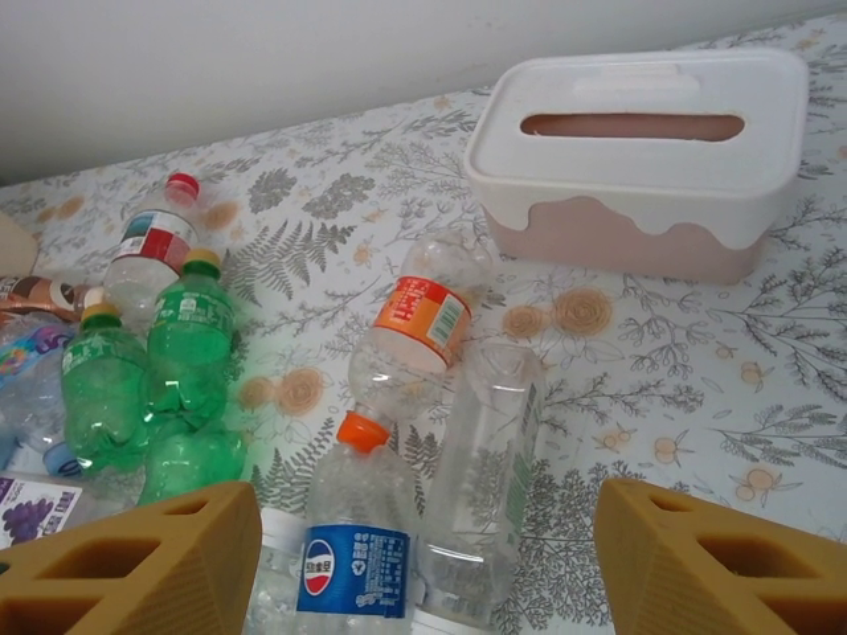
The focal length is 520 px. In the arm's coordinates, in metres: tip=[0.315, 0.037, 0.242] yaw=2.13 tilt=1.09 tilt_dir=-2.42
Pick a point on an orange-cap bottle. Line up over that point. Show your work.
Orange-cap bottle: pixel (360, 430)
Where the gripper would land: (561, 615)
Offset right in the image ~ -0.099 m
Offset up in the image ~ 0.098 m
Image right, in the arm's axes = (cos(yaw), sin(yaw)) = (cos(2.13), sin(2.13)) = (-0.531, 0.848)
Image up, in the arm's axes = (-sin(yaw), cos(yaw)) = (-0.848, -0.531)
Move = offset right * image right + offset up * image up = -0.099 * (-0.531, 0.848) + 0.098 * (-0.848, -0.531) = (-0.031, -0.136) m
New position = tip + move = (0.315, 0.037) + (-0.031, -0.136) = (0.284, -0.099) m
Length of the move = sqrt((-0.031)**2 + (-0.136)**2) = 0.139 m
Lined up already (within 0.02 m)? 0.139 >= 0.02, so no
